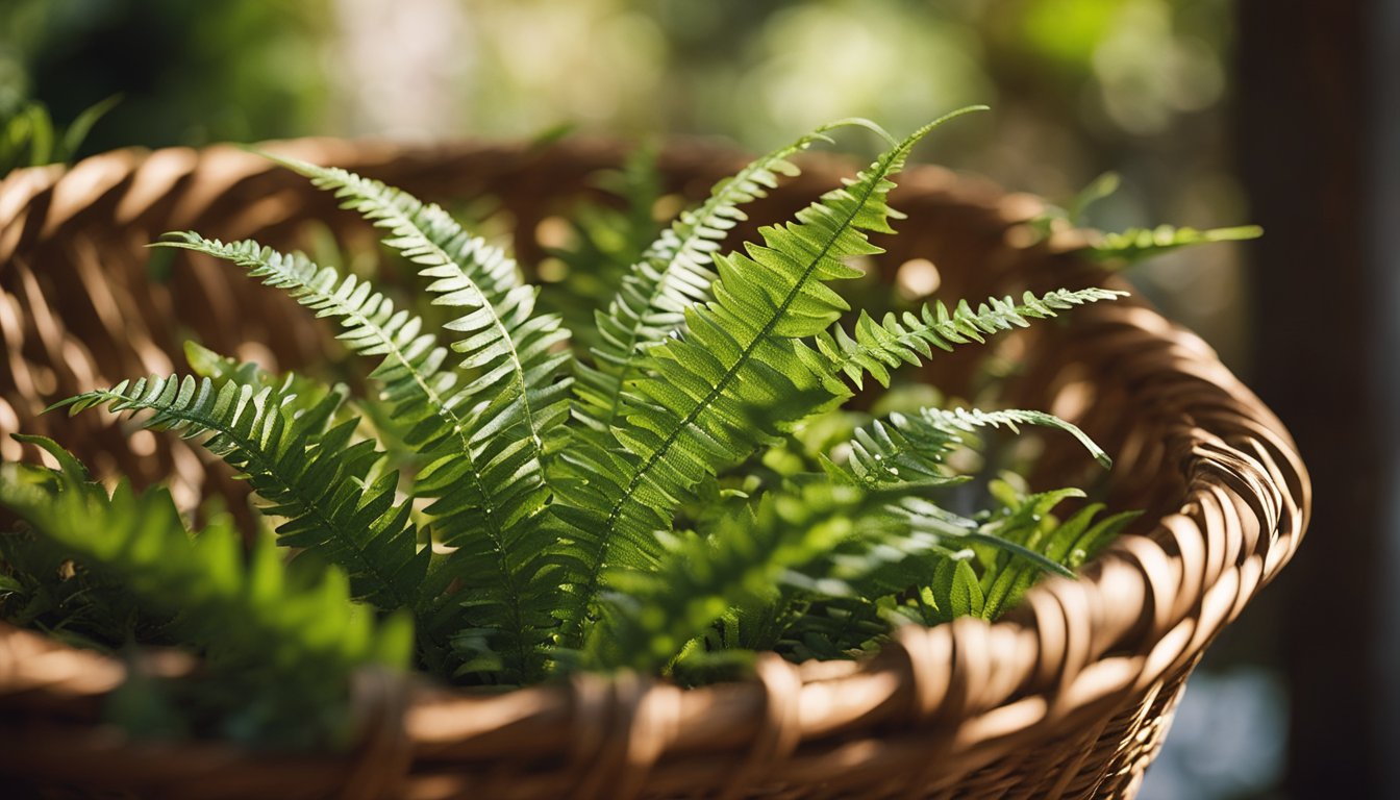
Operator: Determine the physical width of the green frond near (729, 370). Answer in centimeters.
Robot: 5.9 cm.
